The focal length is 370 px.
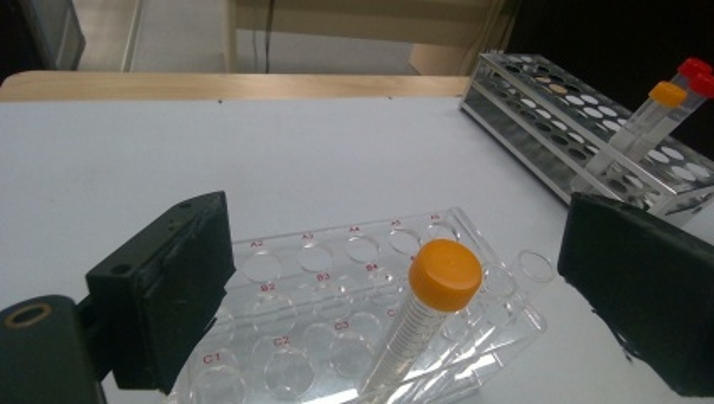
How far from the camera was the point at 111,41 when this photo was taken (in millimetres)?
1863

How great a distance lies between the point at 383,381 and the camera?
0.141 m

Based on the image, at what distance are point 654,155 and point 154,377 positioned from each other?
1.271ft

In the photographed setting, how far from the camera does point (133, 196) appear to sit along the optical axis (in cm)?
26.3

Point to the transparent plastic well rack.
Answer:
(287, 335)

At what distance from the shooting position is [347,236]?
183 mm

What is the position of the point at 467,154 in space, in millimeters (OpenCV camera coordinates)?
(119, -52, 394)

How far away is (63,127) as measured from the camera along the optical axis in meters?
0.301

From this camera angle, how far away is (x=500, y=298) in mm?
170

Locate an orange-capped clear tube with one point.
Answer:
(421, 324)

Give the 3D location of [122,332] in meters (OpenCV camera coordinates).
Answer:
(-0.039, 0.022, 0.061)

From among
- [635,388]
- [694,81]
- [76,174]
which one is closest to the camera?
[635,388]

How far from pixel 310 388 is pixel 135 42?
229.9 centimetres

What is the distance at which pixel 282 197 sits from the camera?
29.3 cm

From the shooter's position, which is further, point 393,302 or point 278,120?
point 278,120

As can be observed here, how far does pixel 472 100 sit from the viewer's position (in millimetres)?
446

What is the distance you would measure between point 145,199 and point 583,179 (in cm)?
36.9

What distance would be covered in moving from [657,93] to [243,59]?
162.8 cm

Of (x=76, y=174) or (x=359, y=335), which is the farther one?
(x=76, y=174)
